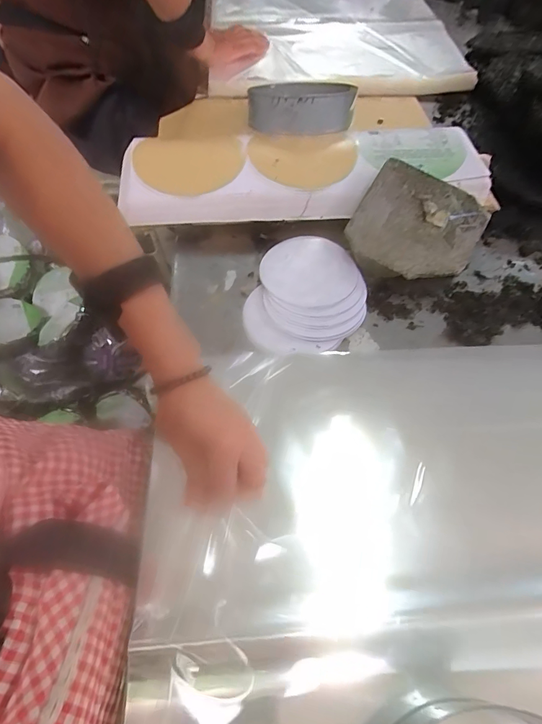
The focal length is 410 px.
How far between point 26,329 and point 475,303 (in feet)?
3.143

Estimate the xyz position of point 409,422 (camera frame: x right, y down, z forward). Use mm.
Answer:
(138, 60, 409)

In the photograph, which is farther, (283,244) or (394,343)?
(283,244)

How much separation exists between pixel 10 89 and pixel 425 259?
425 mm

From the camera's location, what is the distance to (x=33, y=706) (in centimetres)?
23.1

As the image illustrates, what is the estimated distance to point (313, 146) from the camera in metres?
0.567

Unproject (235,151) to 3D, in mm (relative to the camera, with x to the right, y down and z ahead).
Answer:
(-48, -290, 566)

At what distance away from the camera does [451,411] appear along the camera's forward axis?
0.408m

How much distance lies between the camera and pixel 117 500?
0.992 feet

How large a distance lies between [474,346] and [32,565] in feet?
1.461

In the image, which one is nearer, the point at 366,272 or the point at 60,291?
the point at 366,272

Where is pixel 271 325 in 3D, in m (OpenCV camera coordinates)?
(0.000, -0.042, 0.470)

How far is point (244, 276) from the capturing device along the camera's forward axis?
518mm

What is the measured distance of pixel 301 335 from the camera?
46.3 centimetres

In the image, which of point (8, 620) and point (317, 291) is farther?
point (317, 291)

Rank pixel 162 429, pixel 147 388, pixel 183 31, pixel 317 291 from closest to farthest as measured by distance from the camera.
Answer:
pixel 162 429, pixel 317 291, pixel 183 31, pixel 147 388

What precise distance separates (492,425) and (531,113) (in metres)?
0.496

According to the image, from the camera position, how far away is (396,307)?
0.492 m

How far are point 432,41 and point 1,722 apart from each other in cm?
117.4

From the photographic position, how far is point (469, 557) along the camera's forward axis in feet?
1.160

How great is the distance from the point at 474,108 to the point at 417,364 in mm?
588

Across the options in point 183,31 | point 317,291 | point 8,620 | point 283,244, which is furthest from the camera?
point 183,31

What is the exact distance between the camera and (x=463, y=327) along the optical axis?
46.3 cm
